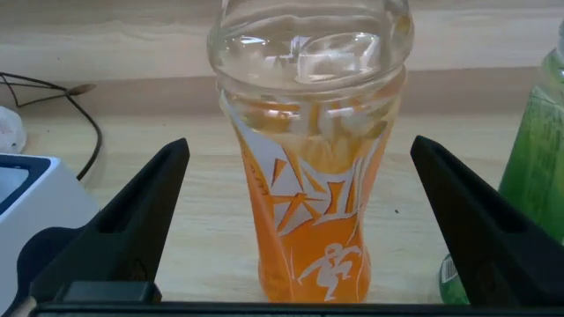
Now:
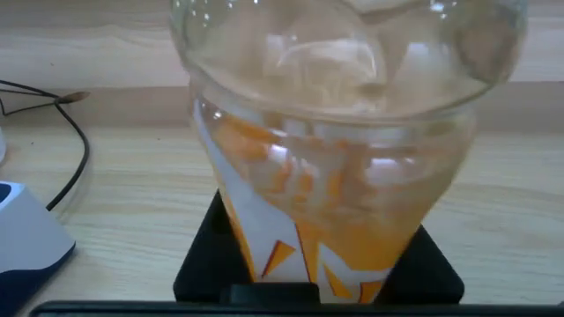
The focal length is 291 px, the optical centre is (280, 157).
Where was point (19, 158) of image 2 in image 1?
[39, 144]
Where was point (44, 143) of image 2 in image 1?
[60, 131]
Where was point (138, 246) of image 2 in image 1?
hidden
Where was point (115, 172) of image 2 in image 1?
[128, 153]
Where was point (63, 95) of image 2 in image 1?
[70, 87]
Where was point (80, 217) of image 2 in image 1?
[101, 191]
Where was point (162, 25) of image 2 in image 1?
[164, 20]
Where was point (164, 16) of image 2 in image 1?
[165, 12]
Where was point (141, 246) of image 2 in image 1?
hidden
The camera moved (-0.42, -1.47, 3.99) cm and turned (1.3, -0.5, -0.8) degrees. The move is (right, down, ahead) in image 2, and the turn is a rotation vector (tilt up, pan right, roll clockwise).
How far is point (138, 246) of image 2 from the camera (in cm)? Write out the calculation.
In image 1: hidden, so can't triangulate
Estimated depth ≈ 22.4 cm
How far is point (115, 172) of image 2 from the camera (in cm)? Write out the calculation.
In image 1: (128, 153)
Lens distortion: small
Corrected for the turn = (128, 153) rotated by (-1.3, 0.5, 0.8) degrees = (131, 158)
Parallax in x = 131 - 115 = 16 px
Pixels from centre = 131 - 280 = -149 px
Depth = (focal length * move right - pixels from centre * move ahead) / parallax = (291 * (-0.42) - (-149) * 3.99) / 16 = (-122.22 - (-594.51)) / 16 = 472.29 / 16 = 29.5 cm
